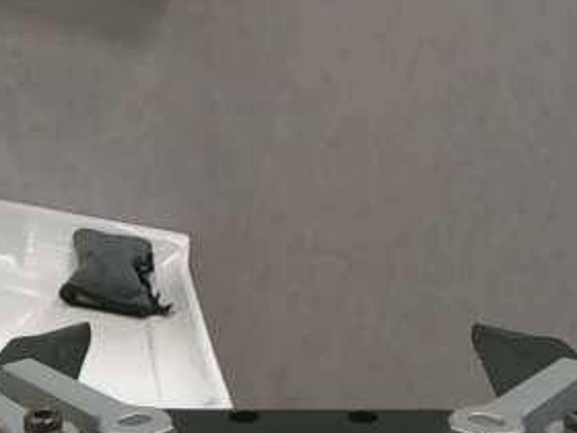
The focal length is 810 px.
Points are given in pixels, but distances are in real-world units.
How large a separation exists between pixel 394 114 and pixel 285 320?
13.65 inches

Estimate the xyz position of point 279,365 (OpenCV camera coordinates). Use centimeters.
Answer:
(-1.6, 22.5, 124.4)

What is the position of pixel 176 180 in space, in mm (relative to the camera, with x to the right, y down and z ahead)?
(-159, -51, 1132)

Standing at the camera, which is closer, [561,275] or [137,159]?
[137,159]

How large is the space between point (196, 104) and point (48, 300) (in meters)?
0.332

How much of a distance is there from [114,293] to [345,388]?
468 mm

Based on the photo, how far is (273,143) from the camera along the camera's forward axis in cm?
115.2

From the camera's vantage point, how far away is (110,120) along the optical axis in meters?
1.088

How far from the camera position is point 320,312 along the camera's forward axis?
4.057ft

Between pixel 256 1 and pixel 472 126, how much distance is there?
0.378 metres

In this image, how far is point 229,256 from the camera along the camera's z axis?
3.871ft

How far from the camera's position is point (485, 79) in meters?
1.201

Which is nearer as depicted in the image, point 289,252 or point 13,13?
point 13,13

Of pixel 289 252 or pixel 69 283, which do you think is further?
pixel 289 252

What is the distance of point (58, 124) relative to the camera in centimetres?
107.1

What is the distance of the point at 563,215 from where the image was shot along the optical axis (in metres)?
1.289

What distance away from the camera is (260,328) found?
122.1 centimetres
